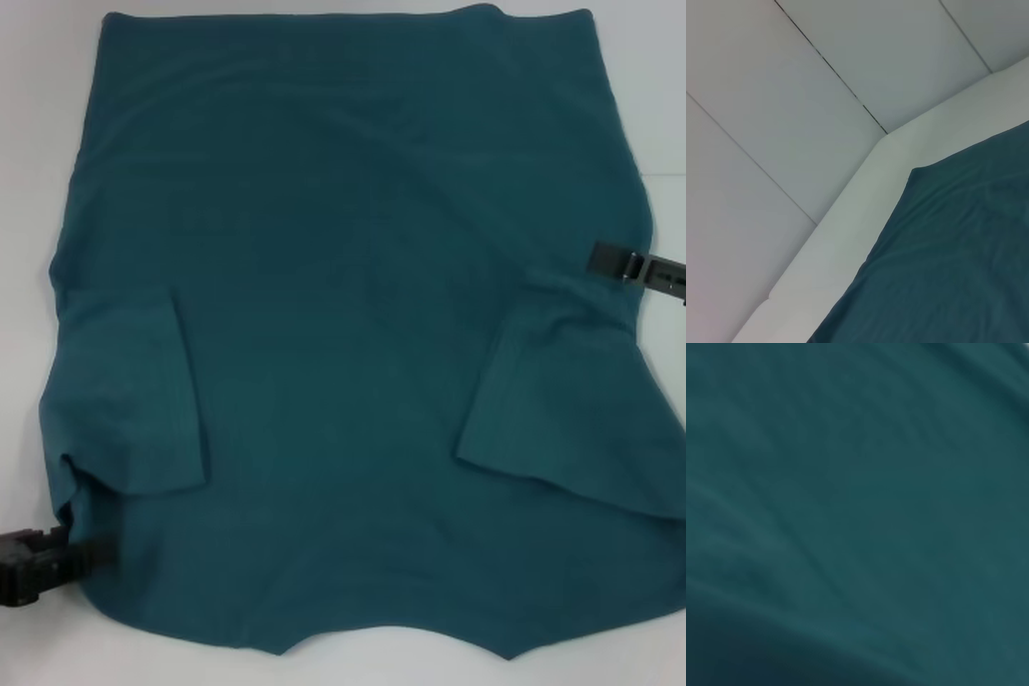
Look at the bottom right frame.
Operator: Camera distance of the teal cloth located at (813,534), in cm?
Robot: Close to 29.9 cm.
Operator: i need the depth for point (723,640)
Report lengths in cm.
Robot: Approximately 22.2 cm.
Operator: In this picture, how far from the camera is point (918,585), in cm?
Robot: Roughly 31.8 cm from the viewpoint.
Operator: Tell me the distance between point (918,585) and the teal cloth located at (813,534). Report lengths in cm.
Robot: My estimate is 5.0 cm.
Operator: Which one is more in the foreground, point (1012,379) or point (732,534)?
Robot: Point (732,534) is closer to the camera.
